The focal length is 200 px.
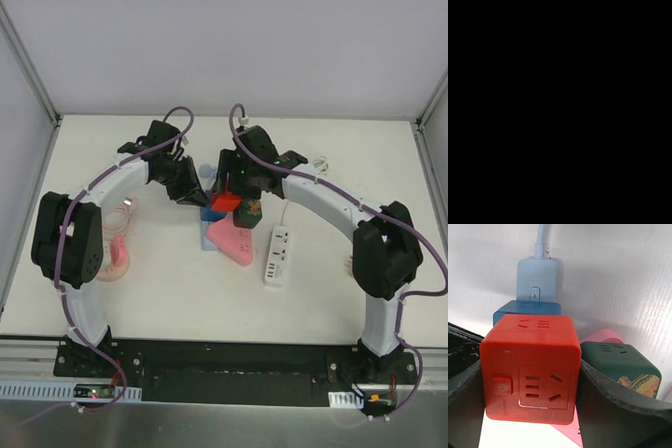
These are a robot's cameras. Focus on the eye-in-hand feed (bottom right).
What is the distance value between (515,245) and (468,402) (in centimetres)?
21.4

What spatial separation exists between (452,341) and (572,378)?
0.302 ft

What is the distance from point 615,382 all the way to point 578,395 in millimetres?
33

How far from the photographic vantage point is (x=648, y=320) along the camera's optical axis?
0.753ft

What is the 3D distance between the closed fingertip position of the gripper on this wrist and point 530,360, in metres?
0.033

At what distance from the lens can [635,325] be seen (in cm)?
23.4

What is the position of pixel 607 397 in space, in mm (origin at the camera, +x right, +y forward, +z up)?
(18, 82, -24)

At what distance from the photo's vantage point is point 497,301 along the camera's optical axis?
27.5cm

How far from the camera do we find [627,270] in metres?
0.222

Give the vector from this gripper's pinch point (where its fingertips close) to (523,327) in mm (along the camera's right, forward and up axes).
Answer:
(-1, -15, 23)

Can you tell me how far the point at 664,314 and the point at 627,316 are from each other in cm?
3.6

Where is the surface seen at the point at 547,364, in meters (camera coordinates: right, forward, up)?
(-0.008, 0.116, -0.016)

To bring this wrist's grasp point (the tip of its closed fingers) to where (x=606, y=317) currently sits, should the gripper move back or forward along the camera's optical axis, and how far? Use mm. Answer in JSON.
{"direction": "forward", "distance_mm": 92}

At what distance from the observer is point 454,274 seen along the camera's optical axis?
0.284m

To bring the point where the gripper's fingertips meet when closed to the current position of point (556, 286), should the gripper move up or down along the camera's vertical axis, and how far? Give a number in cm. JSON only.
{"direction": "up", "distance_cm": 7.7}

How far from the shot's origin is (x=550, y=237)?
9.20 inches

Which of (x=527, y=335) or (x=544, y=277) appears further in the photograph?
(x=544, y=277)

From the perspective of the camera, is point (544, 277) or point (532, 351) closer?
point (532, 351)

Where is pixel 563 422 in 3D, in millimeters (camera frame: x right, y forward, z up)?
(1, 130, -55)

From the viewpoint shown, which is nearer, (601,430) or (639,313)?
(601,430)

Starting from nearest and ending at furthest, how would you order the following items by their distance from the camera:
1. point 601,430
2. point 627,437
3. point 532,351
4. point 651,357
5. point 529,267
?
point 627,437 → point 601,430 → point 532,351 → point 529,267 → point 651,357

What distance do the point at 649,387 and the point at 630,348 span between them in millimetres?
39

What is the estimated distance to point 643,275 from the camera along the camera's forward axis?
21.9 centimetres

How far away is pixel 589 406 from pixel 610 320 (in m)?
0.150

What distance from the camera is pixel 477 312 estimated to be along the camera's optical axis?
0.946 feet

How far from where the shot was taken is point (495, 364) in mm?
114

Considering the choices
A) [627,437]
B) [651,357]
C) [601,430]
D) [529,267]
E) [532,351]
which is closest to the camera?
[627,437]
